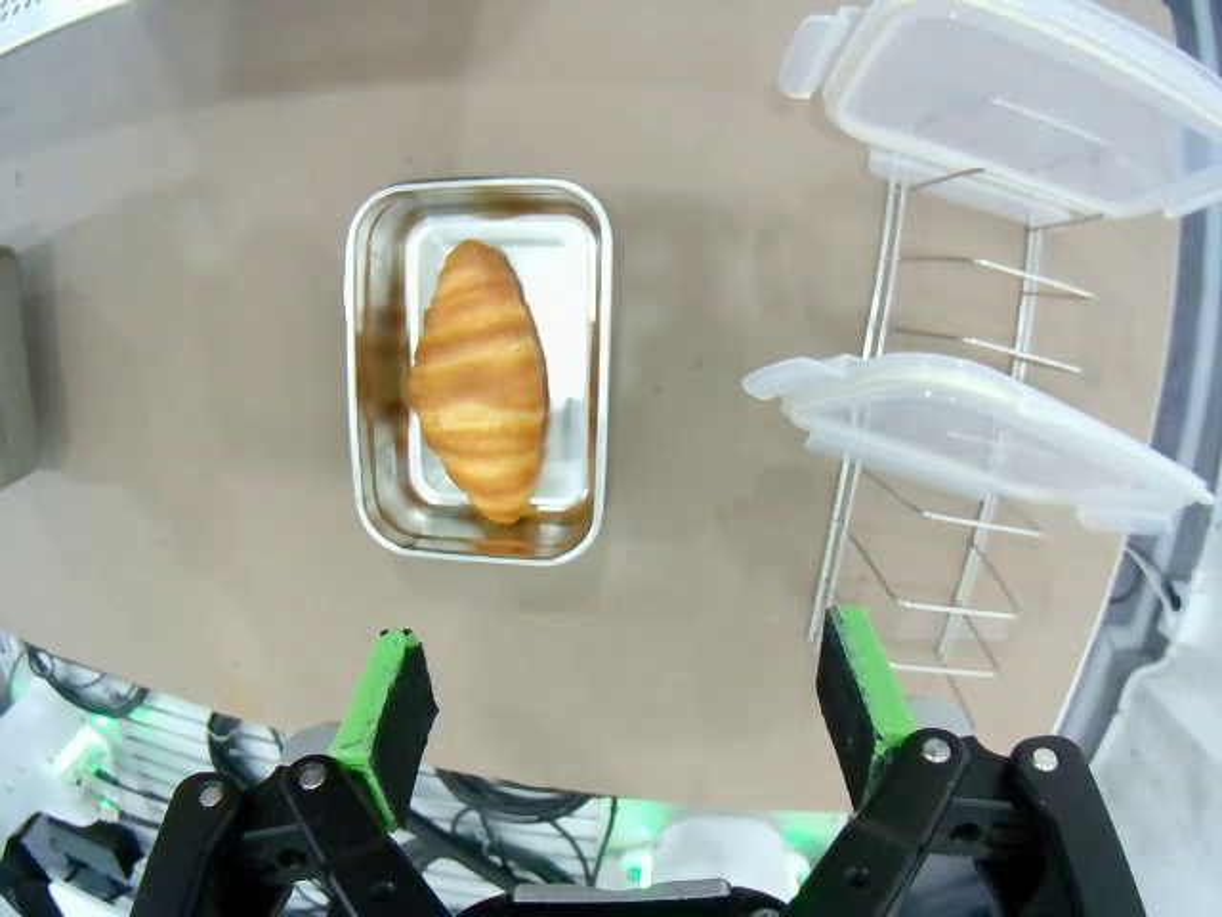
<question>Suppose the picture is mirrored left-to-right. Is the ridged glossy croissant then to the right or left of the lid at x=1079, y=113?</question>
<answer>right</answer>
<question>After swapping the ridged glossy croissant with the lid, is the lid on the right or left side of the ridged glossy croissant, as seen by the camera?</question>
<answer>left</answer>
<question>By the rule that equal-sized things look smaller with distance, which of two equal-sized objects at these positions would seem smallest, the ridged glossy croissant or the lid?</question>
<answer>the ridged glossy croissant</answer>
